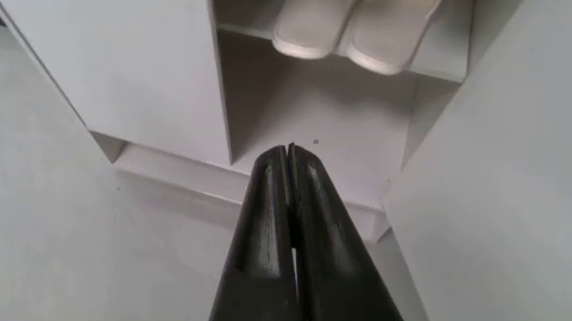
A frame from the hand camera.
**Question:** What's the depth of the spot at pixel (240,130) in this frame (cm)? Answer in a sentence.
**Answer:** Its depth is about 73.3cm.

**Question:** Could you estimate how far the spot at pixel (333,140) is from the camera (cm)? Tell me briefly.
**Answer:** Estimated at 69.4cm.

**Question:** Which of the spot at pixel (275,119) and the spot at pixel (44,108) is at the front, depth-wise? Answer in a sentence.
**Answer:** The spot at pixel (275,119) is nearer the lens.

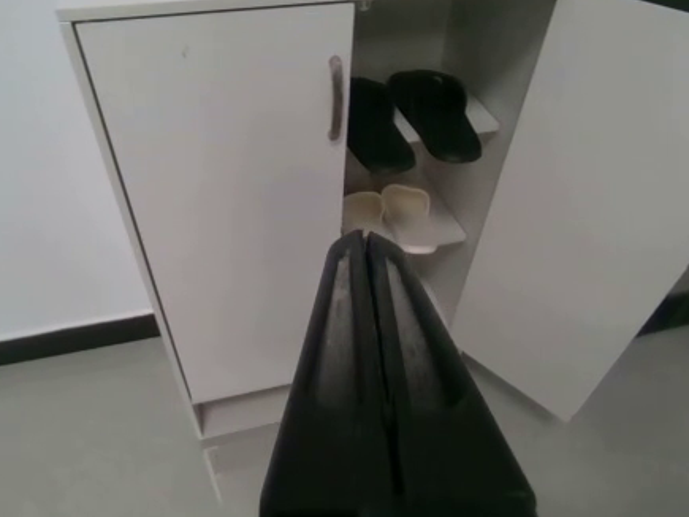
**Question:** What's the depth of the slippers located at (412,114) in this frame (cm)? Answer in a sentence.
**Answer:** Its depth is about 72.8cm.

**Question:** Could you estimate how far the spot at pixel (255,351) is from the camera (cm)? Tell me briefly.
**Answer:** Estimated at 80.3cm.

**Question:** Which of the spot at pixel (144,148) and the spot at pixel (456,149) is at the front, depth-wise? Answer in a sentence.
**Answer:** The spot at pixel (144,148) is nearer the lens.

